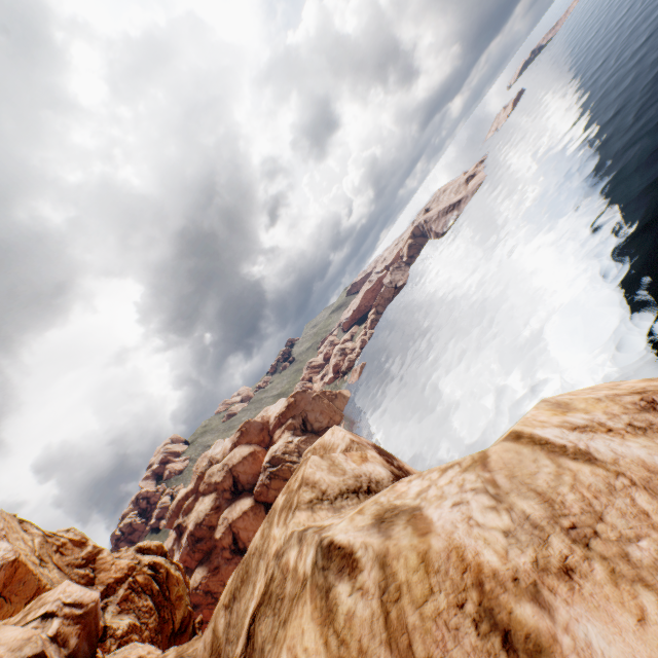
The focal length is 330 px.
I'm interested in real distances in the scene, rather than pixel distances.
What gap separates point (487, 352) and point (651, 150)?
1525 inches

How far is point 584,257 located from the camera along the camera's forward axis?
49438 millimetres

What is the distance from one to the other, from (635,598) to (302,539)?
2057 millimetres

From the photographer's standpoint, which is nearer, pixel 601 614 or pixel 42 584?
pixel 601 614

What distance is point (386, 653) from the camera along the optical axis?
4.88 feet

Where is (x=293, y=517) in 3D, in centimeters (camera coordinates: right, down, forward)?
(-35, 186, 325)

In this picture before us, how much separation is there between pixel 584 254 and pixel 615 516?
62.4 m

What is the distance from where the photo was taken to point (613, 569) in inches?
53.0

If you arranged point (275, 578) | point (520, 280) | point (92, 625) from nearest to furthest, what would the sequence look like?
point (275, 578), point (92, 625), point (520, 280)

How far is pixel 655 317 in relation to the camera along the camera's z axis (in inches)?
1324

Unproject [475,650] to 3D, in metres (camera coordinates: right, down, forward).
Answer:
(0.57, 1.26, 1.29)

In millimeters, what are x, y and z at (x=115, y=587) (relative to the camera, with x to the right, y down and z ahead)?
(-23202, 28122, 35781)

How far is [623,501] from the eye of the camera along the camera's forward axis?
158 cm

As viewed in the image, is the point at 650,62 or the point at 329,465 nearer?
the point at 329,465

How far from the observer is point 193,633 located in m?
42.0

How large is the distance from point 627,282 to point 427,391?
38.6 metres

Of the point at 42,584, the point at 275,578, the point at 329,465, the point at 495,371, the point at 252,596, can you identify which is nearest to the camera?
the point at 275,578

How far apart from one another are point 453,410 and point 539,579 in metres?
60.1

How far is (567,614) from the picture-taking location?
1.26m

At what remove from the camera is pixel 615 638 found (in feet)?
3.86

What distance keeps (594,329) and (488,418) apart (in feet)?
57.2

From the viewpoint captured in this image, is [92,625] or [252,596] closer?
[252,596]

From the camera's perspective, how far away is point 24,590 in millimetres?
27844
